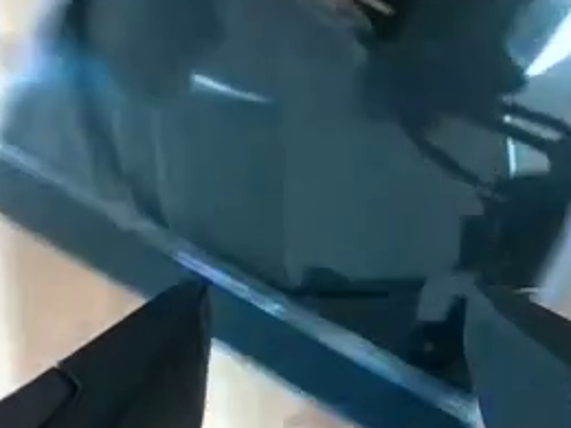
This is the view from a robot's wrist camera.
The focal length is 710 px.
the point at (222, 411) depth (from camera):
0.150 m
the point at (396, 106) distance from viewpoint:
0.137 m
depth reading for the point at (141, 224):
0.153 m
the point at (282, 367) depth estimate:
0.143 m
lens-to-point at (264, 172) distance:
0.145 m
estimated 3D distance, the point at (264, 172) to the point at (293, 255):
0.018 m
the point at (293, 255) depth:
0.142 m
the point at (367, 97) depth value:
0.139 m
